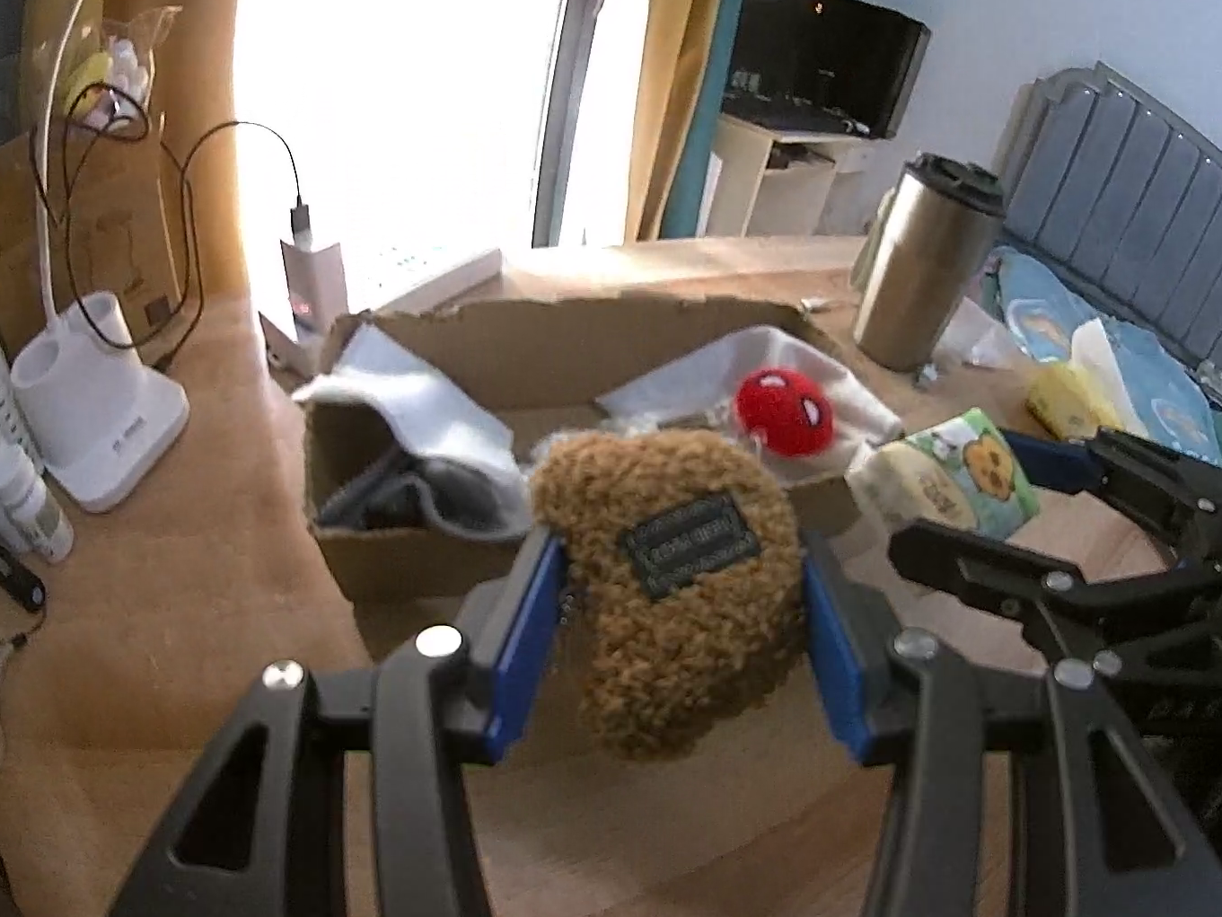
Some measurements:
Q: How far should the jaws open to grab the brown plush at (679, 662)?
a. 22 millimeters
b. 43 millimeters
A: b
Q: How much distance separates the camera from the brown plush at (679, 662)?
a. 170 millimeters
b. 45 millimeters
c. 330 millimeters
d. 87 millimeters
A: d
